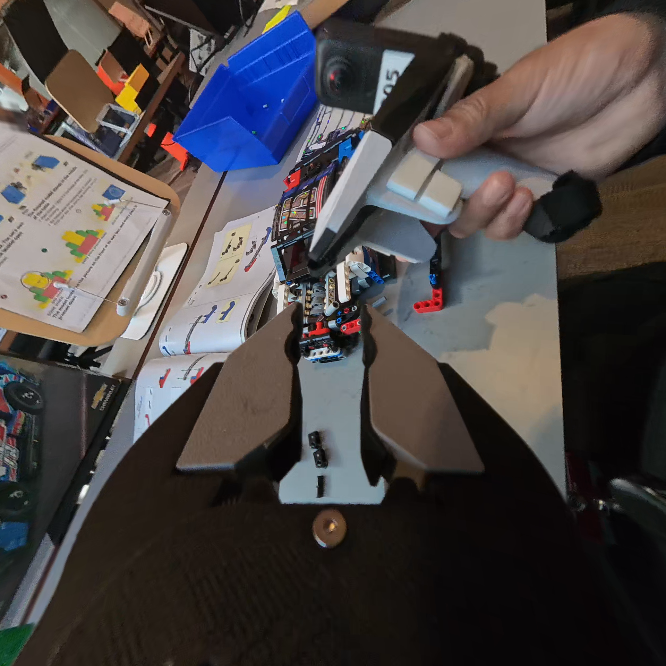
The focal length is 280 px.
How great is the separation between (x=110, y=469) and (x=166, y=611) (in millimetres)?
515

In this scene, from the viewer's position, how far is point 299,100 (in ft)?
1.576

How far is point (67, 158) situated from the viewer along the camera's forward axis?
477mm

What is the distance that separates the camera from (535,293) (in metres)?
0.201

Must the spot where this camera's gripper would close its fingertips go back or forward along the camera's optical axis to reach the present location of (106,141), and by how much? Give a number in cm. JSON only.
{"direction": "forward", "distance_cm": 145.5}

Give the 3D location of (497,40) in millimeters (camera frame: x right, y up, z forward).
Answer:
(188, 334, 320)

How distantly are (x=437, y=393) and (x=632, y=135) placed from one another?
0.598ft

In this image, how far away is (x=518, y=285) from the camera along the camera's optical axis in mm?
210

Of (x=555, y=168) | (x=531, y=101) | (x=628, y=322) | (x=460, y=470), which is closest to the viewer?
(x=460, y=470)

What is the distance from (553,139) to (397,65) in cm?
10.9

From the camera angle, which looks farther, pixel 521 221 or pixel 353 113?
pixel 353 113

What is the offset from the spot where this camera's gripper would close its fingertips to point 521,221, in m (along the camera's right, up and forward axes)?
(0.109, 0.050, 0.009)

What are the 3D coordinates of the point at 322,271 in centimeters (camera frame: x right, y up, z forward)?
(-0.5, 3.2, 14.4)

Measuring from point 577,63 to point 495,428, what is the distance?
0.577 feet

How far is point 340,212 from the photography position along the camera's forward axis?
5.15 inches

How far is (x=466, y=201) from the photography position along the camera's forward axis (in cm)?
16.6

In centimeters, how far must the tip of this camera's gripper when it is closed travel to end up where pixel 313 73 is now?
54.5

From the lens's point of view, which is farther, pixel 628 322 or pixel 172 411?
pixel 628 322

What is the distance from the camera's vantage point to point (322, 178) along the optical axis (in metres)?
0.282

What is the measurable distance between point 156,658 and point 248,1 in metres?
1.175

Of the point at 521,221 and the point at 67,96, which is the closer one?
the point at 521,221

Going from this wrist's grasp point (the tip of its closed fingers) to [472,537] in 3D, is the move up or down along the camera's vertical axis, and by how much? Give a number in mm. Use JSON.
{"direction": "down", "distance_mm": 51}

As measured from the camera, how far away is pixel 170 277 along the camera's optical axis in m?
0.571

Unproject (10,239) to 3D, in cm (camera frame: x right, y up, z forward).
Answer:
(-47.8, 13.9, 41.4)

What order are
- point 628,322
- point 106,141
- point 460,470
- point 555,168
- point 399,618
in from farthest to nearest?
point 106,141, point 628,322, point 555,168, point 460,470, point 399,618

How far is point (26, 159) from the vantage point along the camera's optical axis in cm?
45.1

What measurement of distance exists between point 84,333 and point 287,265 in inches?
14.06
